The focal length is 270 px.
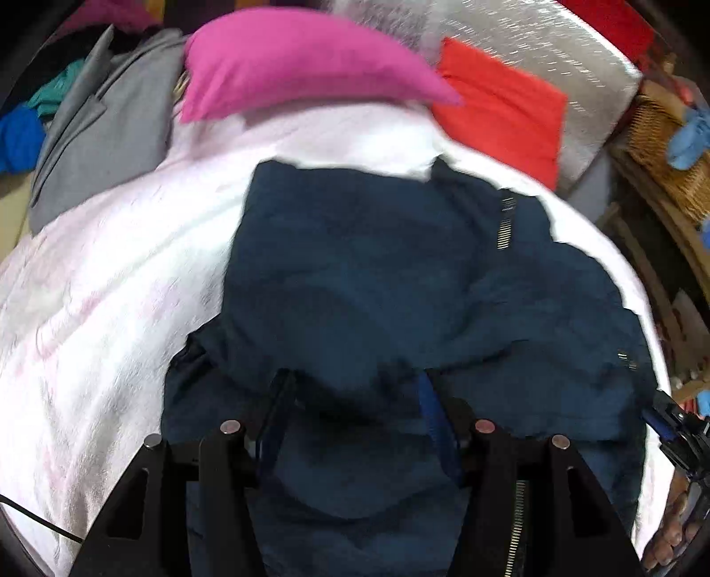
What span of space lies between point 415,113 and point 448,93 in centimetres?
7.3

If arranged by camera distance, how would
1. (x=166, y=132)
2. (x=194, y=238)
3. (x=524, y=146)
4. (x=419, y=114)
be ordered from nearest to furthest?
(x=194, y=238)
(x=166, y=132)
(x=419, y=114)
(x=524, y=146)

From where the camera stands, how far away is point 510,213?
0.767ft

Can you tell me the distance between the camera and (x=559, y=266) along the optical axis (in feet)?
0.748

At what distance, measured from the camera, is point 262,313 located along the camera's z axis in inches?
5.43

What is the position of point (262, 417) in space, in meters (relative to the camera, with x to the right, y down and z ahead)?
(-0.030, 0.036, 0.078)

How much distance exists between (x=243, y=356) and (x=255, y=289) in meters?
0.040

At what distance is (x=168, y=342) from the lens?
0.482ft

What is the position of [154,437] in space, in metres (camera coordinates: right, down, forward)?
(-0.065, 0.043, 0.063)

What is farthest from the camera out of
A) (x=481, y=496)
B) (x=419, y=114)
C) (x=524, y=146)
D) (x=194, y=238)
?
(x=524, y=146)

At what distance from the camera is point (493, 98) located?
453 mm

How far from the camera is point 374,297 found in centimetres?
14.4

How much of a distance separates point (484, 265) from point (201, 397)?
0.202 metres

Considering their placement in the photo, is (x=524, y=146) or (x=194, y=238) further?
(x=524, y=146)

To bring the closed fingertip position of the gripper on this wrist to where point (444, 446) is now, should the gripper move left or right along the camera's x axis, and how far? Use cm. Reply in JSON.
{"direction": "right", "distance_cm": 2.9}

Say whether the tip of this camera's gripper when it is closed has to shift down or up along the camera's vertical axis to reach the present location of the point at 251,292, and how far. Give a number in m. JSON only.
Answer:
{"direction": "up", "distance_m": 0.042}

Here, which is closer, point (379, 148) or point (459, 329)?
point (459, 329)

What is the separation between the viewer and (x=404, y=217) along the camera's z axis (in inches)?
8.73

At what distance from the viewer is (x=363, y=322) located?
13.7cm

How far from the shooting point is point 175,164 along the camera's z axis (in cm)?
26.9

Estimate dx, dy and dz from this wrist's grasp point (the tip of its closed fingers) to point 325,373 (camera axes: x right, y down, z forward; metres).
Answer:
(-0.014, -0.002, -0.004)

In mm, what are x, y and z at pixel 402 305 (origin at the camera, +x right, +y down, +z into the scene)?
(25, 0, 145)

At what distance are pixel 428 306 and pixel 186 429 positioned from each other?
0.145 m

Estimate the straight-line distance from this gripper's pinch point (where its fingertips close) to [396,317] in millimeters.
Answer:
37

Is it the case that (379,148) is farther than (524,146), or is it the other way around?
(524,146)

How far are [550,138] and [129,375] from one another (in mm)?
864

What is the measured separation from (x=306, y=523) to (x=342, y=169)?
0.927 ft
